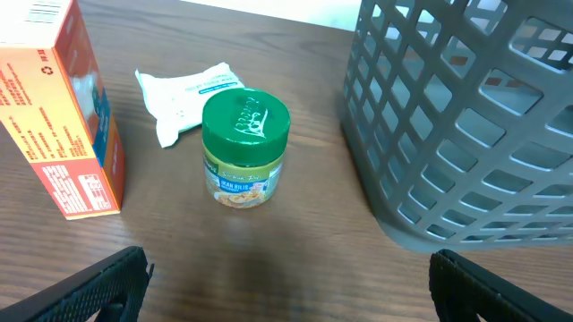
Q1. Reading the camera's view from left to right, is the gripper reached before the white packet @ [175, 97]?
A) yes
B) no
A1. B

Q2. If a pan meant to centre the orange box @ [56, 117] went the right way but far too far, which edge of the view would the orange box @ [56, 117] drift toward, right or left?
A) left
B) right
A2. B

